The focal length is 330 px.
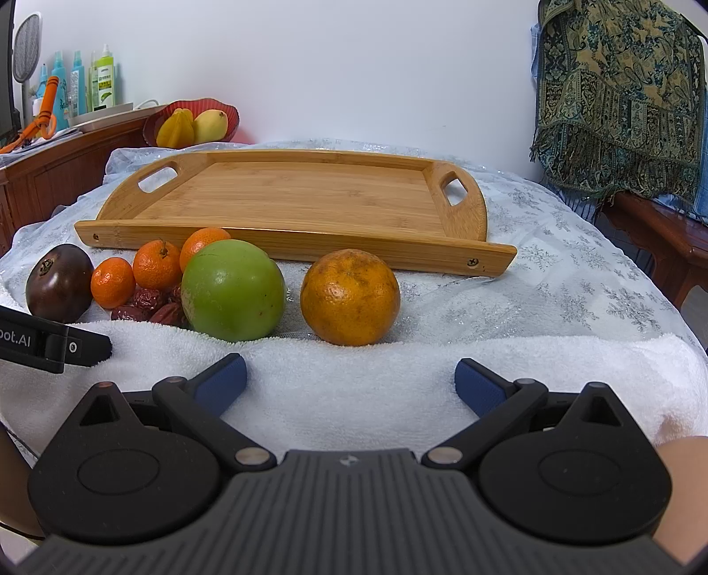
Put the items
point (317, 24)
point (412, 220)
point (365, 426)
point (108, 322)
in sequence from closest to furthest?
point (365, 426) → point (108, 322) → point (412, 220) → point (317, 24)

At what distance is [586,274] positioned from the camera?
0.25 m

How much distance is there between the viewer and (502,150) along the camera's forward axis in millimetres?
706

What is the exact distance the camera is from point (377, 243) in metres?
0.22

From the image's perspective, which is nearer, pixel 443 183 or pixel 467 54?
pixel 443 183

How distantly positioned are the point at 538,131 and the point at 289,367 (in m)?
0.76

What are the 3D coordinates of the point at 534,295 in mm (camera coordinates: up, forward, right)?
(-10, 215, 134)

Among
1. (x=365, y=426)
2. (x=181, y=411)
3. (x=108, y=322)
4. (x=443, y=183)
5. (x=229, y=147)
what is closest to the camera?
(x=181, y=411)

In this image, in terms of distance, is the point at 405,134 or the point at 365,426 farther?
the point at 405,134

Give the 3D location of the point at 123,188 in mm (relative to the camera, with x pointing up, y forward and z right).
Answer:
(99, 276, -239)

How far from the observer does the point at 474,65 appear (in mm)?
604

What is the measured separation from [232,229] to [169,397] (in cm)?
16.3

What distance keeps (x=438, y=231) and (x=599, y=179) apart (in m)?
0.59

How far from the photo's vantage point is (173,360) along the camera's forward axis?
132 mm

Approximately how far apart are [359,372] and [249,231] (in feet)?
0.42

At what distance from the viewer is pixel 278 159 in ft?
1.41

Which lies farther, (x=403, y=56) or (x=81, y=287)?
(x=403, y=56)

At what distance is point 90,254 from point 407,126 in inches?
27.24

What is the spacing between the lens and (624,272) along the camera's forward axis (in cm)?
27.1

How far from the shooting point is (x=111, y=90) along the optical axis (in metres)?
0.55

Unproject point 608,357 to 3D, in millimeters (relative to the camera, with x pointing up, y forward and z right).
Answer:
(-40, 133, 137)

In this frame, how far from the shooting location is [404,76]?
2.104ft

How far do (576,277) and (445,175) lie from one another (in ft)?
0.60
